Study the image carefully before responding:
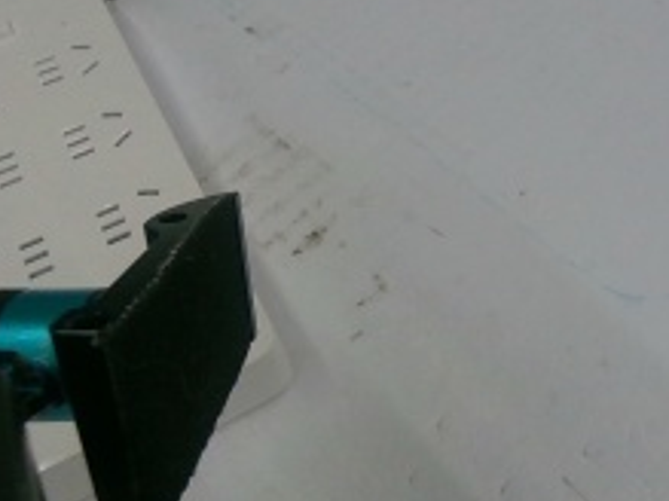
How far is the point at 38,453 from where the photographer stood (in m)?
0.192

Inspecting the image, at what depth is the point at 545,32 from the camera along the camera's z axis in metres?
0.304

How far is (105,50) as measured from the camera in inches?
11.08

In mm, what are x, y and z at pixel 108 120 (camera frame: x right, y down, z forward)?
(-81, -47, 260)

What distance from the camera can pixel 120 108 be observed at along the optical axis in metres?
0.262

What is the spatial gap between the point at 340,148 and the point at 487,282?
8.6 cm

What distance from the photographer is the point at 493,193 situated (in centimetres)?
25.7

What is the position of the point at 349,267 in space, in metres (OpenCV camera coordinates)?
(0.006, 0.006, 0.247)

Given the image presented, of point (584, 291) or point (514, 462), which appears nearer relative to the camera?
point (514, 462)

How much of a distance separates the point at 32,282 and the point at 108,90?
0.276 ft

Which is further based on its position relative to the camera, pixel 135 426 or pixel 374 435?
pixel 374 435

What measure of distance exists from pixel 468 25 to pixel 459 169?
8.8 cm

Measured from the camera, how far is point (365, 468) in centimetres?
20.6

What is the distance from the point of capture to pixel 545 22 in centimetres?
30.8

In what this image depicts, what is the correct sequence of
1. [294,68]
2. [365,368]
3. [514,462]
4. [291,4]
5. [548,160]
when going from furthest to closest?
[291,4] > [294,68] > [548,160] > [365,368] > [514,462]

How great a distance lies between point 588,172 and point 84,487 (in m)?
0.208

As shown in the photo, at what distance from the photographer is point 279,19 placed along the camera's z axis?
0.328m

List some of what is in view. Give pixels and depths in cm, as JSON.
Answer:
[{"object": "white power strip", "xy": [22, 148], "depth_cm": 25.7}]
